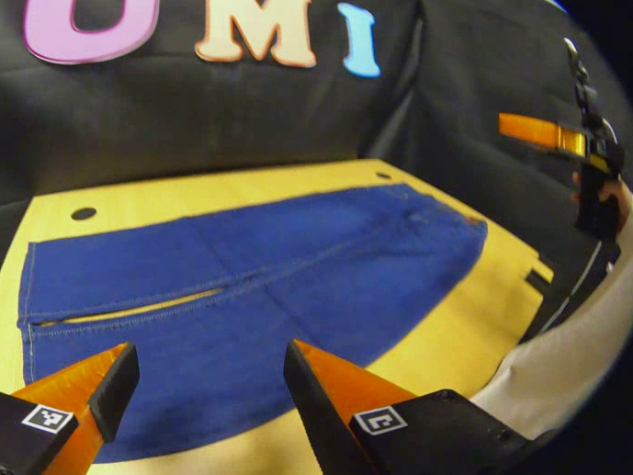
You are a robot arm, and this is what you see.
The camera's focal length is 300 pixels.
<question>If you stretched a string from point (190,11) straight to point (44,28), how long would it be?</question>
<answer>Roughly 10.9 in.</answer>
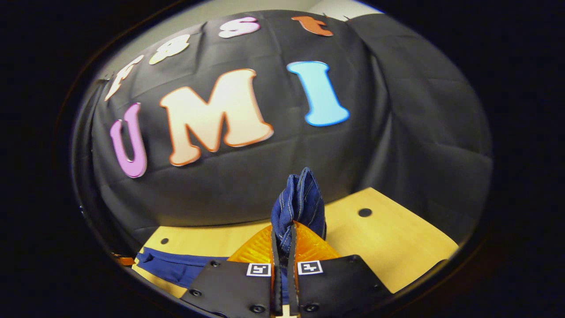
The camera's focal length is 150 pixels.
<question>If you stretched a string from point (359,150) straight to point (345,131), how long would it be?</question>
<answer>Roughly 4.3 in.</answer>
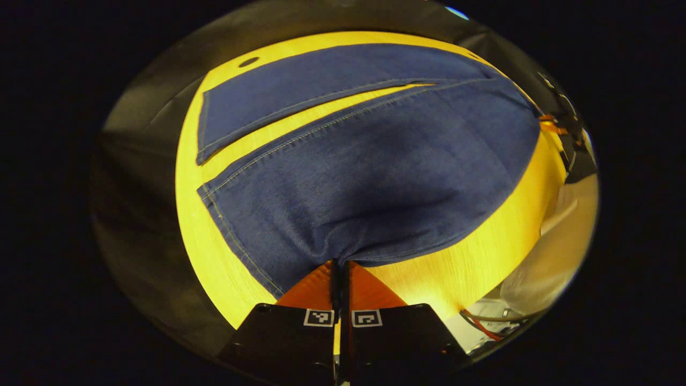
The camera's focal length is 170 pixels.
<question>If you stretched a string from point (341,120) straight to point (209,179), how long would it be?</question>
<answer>Roughly 6.3 in.</answer>
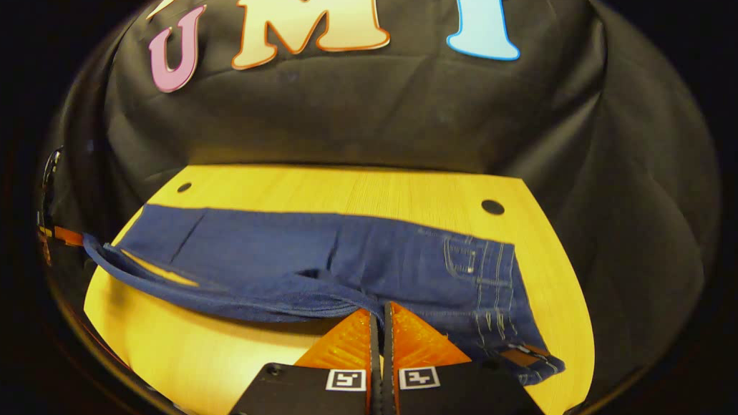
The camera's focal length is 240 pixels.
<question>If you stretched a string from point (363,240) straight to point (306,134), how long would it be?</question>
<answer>Roughly 12.5 in.</answer>
